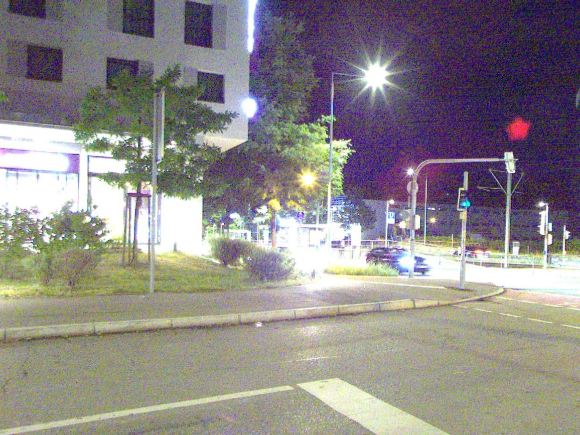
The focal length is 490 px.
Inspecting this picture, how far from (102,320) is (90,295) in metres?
1.88

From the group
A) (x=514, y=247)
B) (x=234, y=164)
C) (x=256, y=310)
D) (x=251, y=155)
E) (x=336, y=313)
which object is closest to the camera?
(x=256, y=310)

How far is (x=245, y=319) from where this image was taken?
26.4ft

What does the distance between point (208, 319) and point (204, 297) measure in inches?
53.5

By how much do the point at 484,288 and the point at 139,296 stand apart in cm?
970

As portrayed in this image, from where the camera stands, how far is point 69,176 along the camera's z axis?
65.0 ft

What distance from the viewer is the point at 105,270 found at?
1250 centimetres

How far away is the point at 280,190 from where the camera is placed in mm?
31507

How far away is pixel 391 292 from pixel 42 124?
1281 cm

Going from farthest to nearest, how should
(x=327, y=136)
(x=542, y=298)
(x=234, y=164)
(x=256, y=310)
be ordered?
(x=234, y=164), (x=327, y=136), (x=542, y=298), (x=256, y=310)

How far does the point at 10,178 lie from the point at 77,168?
239 cm

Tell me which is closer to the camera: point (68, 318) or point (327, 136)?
point (68, 318)

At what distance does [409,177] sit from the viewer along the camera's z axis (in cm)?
2232

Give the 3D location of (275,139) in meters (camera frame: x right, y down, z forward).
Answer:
(-0.94, -4.90, 32.54)

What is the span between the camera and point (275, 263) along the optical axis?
12433 millimetres

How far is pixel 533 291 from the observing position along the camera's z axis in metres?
13.7

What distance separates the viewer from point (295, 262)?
13.1 metres

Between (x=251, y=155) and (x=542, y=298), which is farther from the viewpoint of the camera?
(x=251, y=155)

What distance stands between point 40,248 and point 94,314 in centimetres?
481

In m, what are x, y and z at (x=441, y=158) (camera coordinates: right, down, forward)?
(7.05, -2.64, 22.95)

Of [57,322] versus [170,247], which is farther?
[170,247]

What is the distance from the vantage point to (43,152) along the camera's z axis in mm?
19268

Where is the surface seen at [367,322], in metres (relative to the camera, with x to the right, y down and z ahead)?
(1.25, 1.65, 7.96)
